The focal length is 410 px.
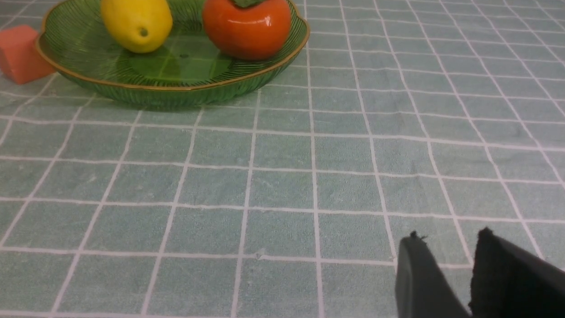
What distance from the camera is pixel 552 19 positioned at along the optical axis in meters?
0.55

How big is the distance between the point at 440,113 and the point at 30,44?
37.1 cm

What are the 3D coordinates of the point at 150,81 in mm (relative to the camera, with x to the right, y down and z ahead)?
(-124, -73, 392)

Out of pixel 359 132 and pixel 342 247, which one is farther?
pixel 359 132

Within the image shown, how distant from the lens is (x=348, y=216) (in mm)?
278

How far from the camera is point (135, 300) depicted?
22.7 cm

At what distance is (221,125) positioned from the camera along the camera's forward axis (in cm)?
34.7

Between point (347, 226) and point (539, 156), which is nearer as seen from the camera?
point (347, 226)

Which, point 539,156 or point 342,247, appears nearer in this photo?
point 342,247

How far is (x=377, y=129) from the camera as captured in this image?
352 millimetres

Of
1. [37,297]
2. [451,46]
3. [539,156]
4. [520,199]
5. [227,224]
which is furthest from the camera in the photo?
[451,46]

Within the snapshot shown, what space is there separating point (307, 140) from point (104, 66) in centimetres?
21.9

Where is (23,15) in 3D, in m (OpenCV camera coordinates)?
(-0.299, -0.166, 0.486)

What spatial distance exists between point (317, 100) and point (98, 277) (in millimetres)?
234

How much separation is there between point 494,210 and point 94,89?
0.32 meters

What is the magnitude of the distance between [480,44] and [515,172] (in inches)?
8.85

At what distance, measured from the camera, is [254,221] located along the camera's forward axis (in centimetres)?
27.2

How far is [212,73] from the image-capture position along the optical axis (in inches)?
16.06

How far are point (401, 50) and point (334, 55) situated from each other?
0.258 ft

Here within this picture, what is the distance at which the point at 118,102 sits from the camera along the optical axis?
0.36 m

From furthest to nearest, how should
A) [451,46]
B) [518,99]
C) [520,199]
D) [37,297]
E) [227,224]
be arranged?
1. [451,46]
2. [518,99]
3. [520,199]
4. [227,224]
5. [37,297]

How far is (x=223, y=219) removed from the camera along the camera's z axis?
0.27m

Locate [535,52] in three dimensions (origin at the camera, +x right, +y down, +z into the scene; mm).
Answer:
(290, -122, 471)
